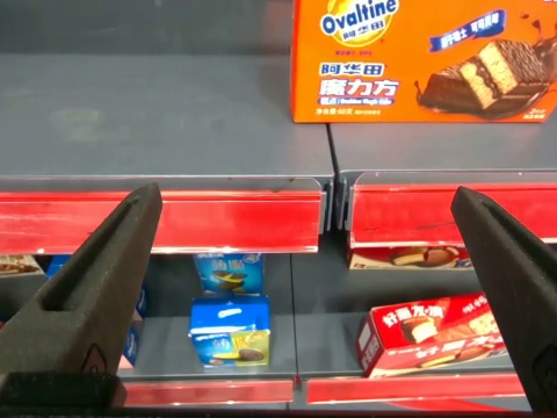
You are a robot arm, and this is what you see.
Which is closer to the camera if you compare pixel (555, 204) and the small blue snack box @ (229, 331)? pixel (555, 204)
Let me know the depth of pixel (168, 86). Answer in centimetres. ~27.6 centimetres
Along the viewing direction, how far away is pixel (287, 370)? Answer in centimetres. ~54.5 centimetres
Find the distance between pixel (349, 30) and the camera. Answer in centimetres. ~20.6 centimetres
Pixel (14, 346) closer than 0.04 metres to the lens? no
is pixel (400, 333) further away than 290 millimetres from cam yes
